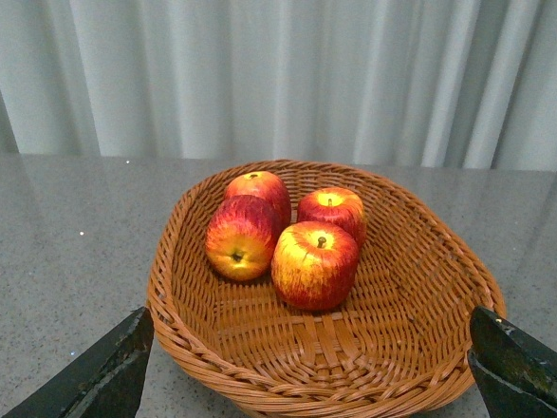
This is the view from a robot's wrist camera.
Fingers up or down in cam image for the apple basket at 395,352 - Down
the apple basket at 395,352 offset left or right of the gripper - Right 80 mm
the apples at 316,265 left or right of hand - Right
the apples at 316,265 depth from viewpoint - 277 mm
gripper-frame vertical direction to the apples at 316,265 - Down
